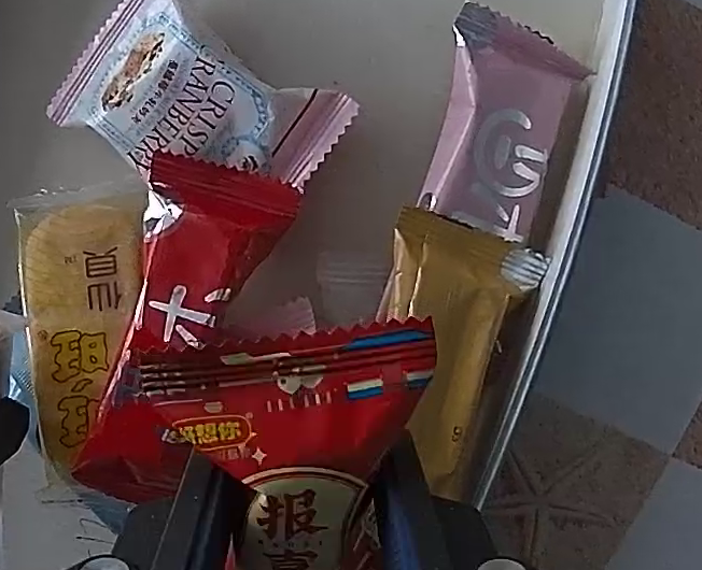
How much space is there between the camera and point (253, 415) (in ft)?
0.330

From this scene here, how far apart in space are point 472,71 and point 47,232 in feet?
0.412

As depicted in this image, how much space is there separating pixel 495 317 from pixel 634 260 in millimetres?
53

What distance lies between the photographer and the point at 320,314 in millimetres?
178

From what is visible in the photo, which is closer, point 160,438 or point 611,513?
point 160,438

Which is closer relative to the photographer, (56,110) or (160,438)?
(160,438)

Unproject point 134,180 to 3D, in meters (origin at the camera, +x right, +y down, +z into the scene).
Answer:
(-0.064, -0.031, 0.189)

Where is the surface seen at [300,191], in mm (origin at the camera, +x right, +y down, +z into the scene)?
(-13, -24, 169)

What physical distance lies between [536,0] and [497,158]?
54 mm

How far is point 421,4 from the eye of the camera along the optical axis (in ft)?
0.584

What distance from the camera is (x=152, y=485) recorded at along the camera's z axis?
15.5 centimetres

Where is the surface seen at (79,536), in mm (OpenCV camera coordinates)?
(-92, 87, 204)

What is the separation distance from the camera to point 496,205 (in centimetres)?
16.4

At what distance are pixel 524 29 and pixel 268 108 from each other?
69 millimetres

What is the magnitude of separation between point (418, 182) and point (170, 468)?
10.0 centimetres

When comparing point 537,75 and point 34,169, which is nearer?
point 537,75

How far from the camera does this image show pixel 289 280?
0.180 meters

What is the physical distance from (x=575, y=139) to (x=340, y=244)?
0.071 meters

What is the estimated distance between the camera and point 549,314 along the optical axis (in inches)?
5.89

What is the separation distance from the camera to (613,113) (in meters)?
0.144

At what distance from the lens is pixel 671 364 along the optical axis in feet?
0.587
